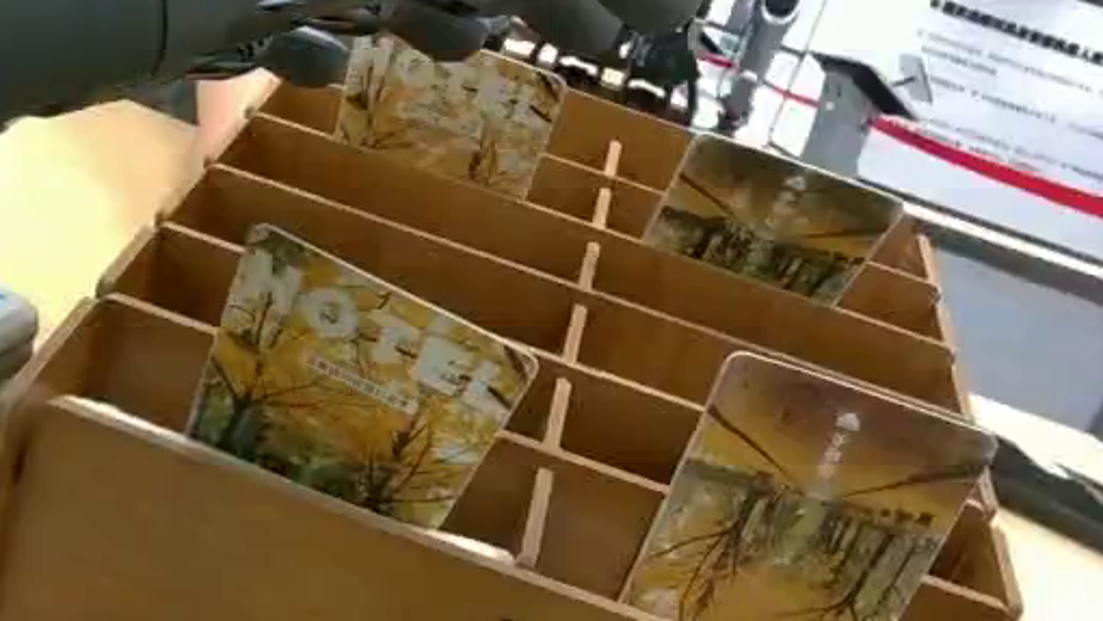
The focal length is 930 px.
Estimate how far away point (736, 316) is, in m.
0.222
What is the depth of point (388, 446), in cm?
15.7
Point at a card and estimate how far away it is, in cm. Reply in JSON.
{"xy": [360, 392], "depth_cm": 15.2}
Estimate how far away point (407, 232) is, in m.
0.209
